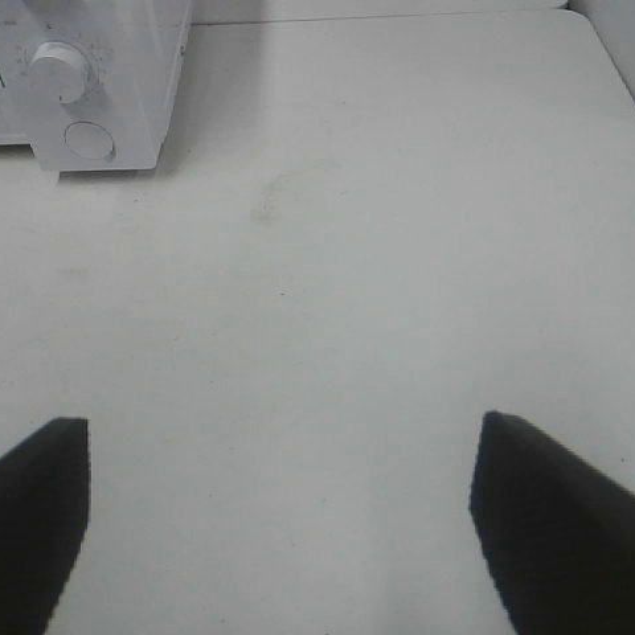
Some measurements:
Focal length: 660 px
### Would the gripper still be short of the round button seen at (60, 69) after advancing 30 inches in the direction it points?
No.

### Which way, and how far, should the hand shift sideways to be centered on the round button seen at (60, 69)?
0.136 meters left.

